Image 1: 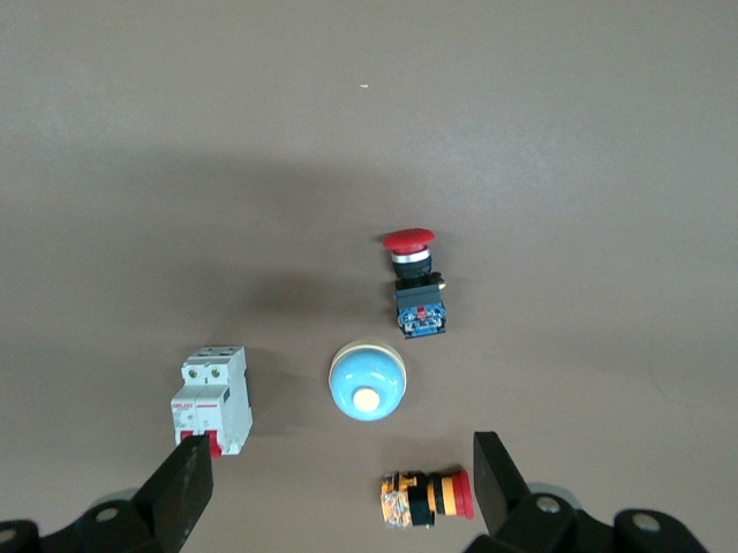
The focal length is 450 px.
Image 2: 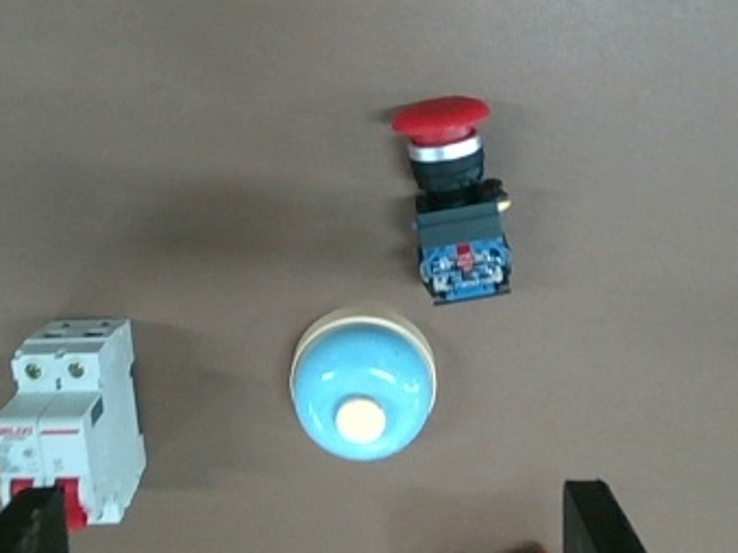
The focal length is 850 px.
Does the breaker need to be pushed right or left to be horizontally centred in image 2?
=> right
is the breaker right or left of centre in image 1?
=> left
